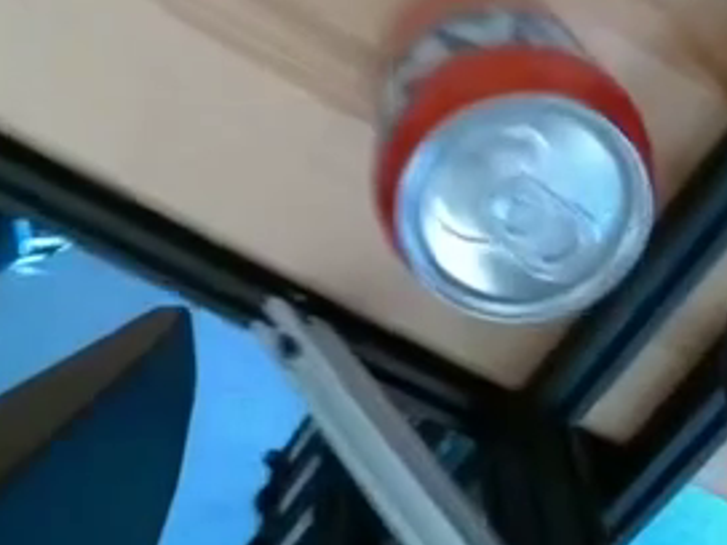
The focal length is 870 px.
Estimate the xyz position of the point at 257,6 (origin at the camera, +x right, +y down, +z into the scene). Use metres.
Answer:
(-0.036, -0.090, 0.289)

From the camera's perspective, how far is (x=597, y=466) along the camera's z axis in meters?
0.367

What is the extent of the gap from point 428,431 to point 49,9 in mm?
212

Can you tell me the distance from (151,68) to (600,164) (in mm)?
177

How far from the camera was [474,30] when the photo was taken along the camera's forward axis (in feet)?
0.670

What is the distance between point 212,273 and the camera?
0.337 m

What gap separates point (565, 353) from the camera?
344 mm

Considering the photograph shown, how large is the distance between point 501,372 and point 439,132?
0.635 feet

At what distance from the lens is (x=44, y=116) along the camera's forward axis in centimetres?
31.1

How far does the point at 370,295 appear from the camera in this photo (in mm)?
342

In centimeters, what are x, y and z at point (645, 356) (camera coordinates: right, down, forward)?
(11.0, 3.2, 33.9)

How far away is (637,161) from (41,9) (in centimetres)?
20.9

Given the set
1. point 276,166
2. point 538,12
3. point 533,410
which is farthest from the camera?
point 533,410

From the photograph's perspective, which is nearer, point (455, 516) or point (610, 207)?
point (610, 207)

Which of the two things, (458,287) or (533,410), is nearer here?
(458,287)

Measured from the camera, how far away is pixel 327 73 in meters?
0.299

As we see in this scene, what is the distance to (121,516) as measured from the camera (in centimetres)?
8.3

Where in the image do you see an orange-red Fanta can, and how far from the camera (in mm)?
[514,188], 187 mm
